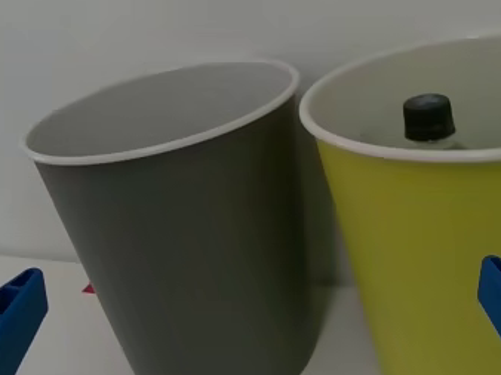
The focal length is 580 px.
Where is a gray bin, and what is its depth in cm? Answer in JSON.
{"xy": [190, 217], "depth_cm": 35.9}
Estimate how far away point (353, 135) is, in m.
0.384
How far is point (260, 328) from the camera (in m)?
0.414
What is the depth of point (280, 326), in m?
0.429
